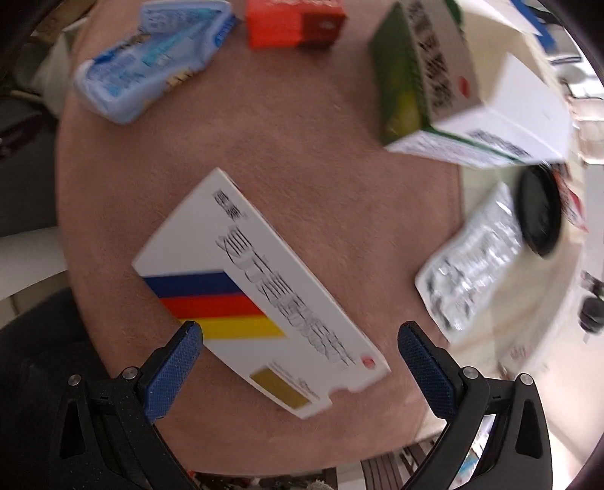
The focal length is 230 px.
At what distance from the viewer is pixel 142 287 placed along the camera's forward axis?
0.153 m

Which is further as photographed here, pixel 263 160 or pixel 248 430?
pixel 248 430

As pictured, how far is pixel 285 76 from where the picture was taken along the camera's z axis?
13.1 centimetres

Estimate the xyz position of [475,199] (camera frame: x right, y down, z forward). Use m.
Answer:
(0.168, -0.050, 0.173)

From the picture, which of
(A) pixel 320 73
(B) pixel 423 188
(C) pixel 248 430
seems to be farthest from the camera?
(C) pixel 248 430

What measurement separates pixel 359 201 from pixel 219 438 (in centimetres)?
30.9

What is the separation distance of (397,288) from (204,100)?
0.209m

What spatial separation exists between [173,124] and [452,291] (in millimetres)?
279

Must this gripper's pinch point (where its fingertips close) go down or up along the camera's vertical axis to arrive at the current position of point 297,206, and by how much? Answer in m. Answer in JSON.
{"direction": "up", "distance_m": 0.067}

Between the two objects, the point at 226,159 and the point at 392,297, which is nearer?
the point at 226,159

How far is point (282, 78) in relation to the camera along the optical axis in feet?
0.430

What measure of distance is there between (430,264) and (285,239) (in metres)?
0.126

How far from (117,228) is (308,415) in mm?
254

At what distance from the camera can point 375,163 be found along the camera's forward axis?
0.155 m

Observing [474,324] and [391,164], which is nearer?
[391,164]

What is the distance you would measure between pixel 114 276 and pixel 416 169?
262 millimetres

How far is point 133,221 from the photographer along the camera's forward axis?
0.141m

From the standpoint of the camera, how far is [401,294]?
0.185m

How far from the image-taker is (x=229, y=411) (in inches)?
7.68

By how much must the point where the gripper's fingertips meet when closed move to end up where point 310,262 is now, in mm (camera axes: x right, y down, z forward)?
(6, -29, 36)

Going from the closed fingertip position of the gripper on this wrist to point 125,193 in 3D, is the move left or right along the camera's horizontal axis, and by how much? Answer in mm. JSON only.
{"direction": "left", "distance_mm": 132}

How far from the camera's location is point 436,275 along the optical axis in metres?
0.184

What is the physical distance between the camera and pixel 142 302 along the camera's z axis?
0.512 ft

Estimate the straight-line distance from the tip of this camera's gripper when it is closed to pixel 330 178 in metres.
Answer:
0.091

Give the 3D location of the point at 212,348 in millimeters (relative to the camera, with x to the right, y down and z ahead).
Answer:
(-72, 80, 171)

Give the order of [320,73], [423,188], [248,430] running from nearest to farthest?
[320,73] → [423,188] → [248,430]

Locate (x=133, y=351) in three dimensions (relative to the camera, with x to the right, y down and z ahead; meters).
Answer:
(-0.161, 0.096, 0.166)
